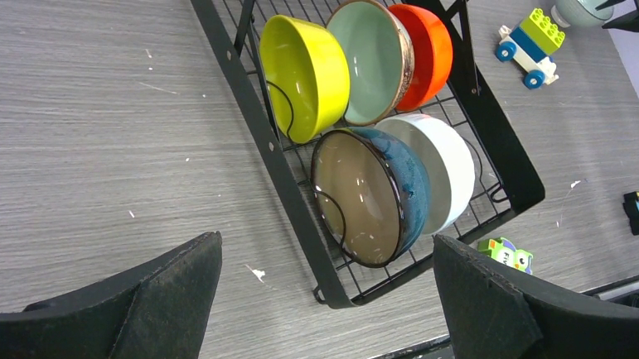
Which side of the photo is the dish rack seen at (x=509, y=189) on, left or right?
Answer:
Right.
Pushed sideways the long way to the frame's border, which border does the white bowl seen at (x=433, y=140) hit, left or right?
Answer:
Left.
